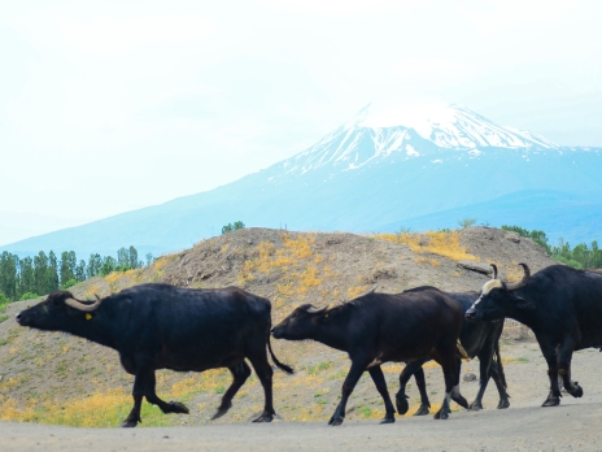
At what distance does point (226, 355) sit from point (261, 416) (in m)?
1.57

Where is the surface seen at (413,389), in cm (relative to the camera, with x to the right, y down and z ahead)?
(271, 393, 2227)

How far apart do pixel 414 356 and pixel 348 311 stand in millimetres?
1435

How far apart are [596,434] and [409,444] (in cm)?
321

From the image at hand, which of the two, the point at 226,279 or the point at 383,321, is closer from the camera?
the point at 383,321

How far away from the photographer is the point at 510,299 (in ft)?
55.9

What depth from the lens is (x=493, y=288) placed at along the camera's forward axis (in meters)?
17.0

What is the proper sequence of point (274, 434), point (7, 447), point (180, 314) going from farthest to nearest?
point (180, 314) > point (274, 434) > point (7, 447)

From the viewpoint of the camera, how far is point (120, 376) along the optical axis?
103 ft

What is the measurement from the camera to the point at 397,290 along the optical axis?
30568 mm

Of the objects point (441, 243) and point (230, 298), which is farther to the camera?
point (441, 243)

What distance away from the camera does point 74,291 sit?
41.3 metres

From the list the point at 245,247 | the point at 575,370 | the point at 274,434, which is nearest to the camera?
the point at 274,434

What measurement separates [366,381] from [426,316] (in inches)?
307

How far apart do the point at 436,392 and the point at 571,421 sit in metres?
7.00

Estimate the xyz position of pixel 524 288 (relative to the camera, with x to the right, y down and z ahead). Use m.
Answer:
(4.18, 1.18, 17.21)

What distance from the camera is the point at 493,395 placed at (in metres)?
21.5

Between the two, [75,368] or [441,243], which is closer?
[75,368]

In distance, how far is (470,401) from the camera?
20653 mm

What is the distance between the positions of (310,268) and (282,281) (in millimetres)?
1320

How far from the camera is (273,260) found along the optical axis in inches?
1458

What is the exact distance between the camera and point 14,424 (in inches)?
600

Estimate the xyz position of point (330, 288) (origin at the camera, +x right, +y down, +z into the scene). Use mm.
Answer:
(1060, 2287, 33372)
